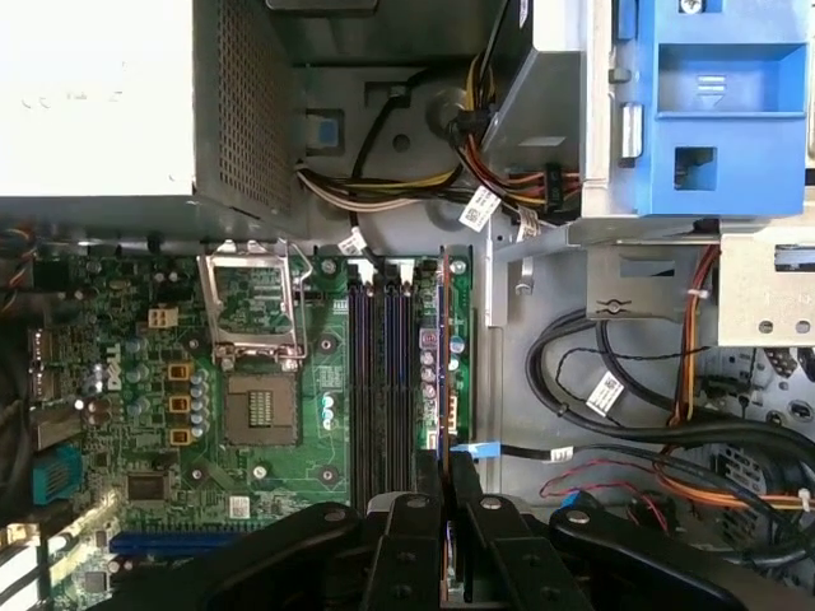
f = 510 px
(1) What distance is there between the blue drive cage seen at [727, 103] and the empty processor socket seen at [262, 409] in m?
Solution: My estimate is 0.252 m.
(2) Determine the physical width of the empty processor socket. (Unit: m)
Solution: Just about 0.040 m.
